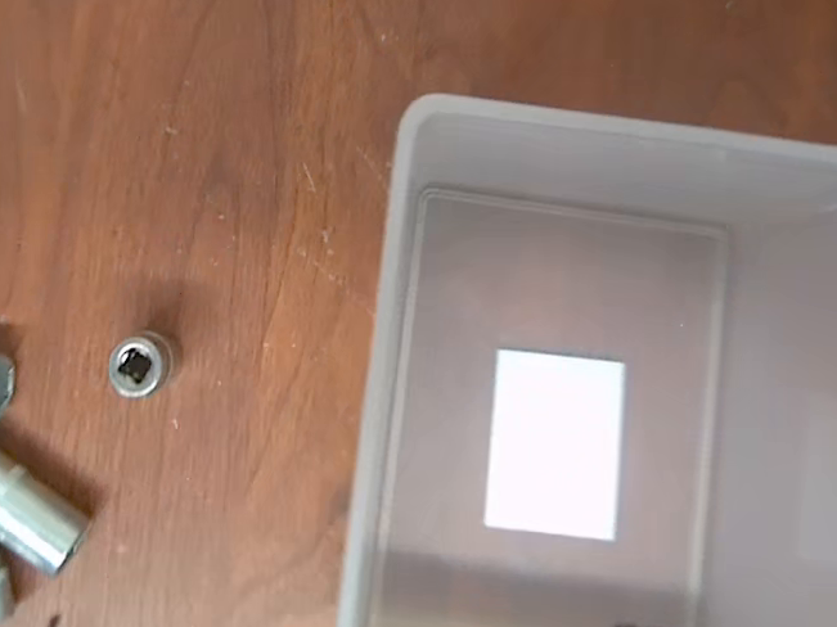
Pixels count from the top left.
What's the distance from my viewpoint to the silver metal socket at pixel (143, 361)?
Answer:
10 inches
